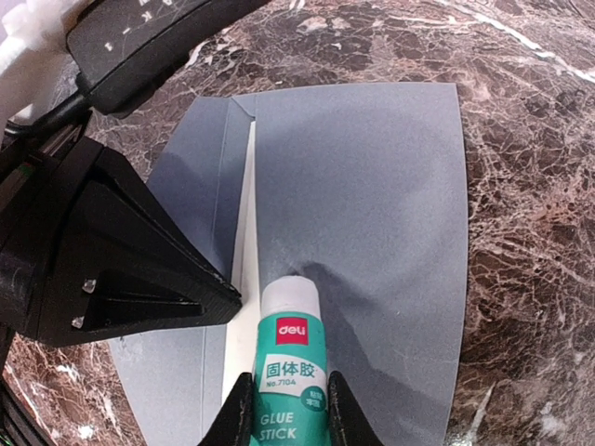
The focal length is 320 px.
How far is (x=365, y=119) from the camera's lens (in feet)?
0.430

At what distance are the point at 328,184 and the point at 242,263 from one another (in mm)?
50

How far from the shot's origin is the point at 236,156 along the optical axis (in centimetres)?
14.8

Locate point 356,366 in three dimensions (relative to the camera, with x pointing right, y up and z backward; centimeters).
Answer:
(2.6, -5.6, -11.4)

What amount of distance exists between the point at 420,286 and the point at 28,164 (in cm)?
13.6

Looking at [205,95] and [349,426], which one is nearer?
[349,426]

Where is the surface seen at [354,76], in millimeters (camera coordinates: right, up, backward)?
(31, 69, -136)

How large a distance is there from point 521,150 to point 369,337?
3.95 inches

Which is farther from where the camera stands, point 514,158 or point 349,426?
point 514,158

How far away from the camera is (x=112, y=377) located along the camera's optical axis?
0.153m

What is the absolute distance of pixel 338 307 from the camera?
4.75 inches

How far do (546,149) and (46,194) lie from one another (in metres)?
0.177

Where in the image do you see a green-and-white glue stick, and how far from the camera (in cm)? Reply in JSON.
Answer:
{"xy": [291, 358], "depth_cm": 8.5}

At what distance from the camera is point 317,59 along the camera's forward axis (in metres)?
0.144

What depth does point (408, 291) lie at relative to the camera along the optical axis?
11.4cm

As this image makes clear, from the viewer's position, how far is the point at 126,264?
3.30 inches

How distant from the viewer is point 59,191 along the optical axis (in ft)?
0.222

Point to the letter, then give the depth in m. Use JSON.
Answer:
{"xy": [244, 252], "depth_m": 0.138}

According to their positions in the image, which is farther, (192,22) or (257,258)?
(257,258)
